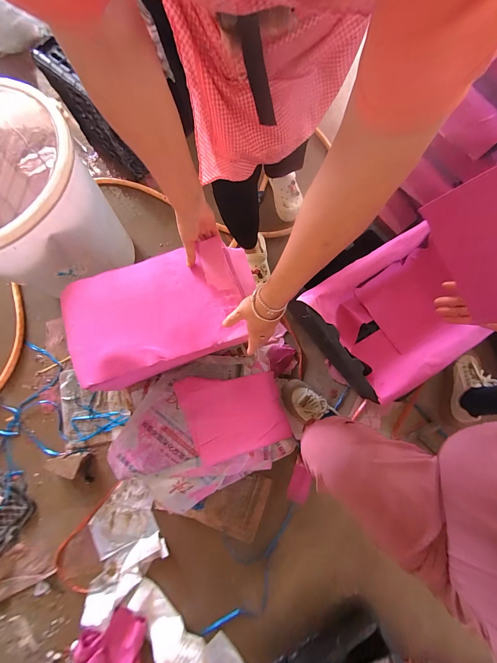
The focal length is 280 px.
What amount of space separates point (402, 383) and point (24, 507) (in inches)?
46.48

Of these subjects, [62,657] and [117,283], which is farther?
[62,657]

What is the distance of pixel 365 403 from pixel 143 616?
3.024 feet

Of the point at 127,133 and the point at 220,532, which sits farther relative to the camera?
the point at 220,532

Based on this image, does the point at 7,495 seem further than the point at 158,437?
Yes

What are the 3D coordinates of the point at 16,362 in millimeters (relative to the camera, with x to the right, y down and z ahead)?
(-824, 110, 996)

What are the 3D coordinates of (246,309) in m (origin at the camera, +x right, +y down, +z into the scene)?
(-0.003, -0.038, 0.470)

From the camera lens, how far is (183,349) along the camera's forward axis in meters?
0.572

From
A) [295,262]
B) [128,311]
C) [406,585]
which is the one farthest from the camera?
[406,585]

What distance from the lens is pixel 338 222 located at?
0.293m

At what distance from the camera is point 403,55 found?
18.3 cm

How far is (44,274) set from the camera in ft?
2.506

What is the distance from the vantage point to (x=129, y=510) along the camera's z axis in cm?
90.2

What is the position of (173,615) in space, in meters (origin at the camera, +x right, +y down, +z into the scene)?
(-0.221, 0.841, 0.831)

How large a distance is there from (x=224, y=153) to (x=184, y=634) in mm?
1257

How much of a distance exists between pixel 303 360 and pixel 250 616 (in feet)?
2.565

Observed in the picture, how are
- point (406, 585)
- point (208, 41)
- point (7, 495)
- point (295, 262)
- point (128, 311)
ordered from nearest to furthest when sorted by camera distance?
point (295, 262) < point (208, 41) < point (128, 311) < point (406, 585) < point (7, 495)

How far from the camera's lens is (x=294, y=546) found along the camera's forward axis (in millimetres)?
864

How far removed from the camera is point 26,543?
34.53 inches

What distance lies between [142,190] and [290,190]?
22.90 inches

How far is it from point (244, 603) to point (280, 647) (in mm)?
154

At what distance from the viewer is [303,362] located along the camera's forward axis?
0.982 metres

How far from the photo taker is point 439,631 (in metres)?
0.772
